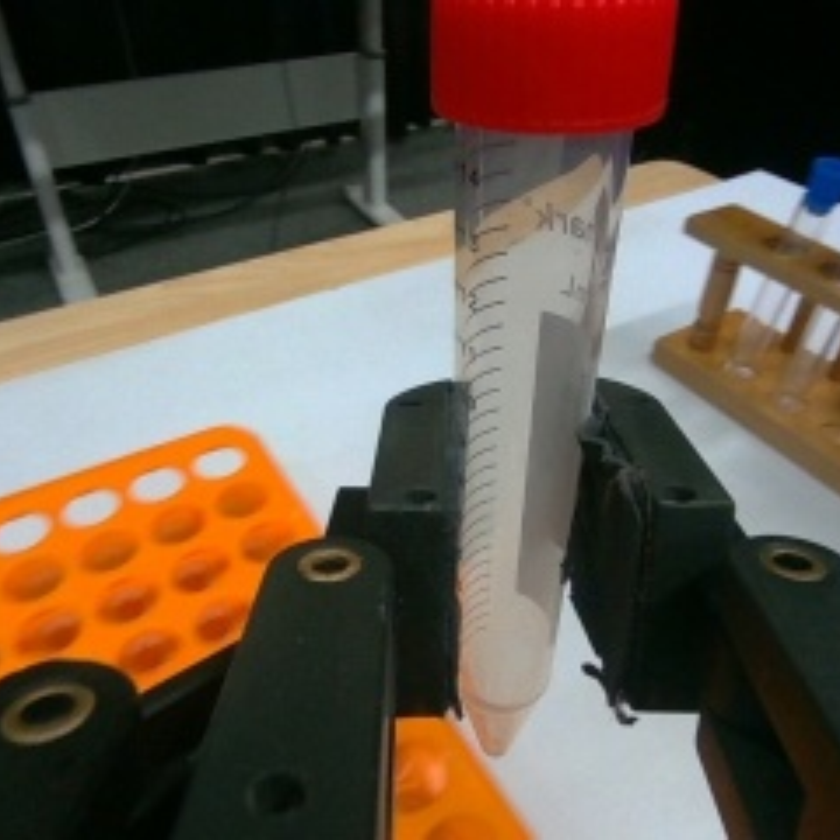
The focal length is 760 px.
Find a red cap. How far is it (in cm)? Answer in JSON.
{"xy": [544, 64], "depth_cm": 6.1}
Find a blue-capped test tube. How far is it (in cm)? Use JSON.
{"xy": [834, 169], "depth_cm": 31.3}
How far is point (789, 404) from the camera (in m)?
0.366
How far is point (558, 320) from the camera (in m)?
0.076
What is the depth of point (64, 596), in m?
0.226
